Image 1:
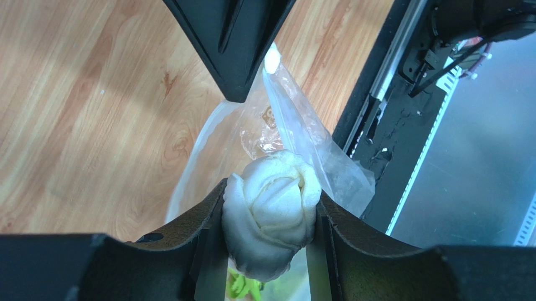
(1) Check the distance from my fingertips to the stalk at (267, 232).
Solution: 1.8 in.
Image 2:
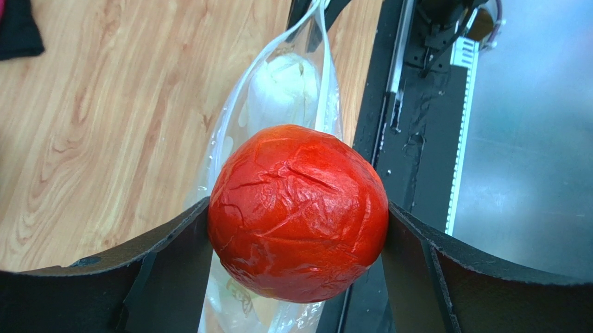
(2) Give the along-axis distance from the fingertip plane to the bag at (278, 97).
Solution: 3.7 in.
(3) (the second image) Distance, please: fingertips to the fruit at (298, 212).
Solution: 1.7 in.
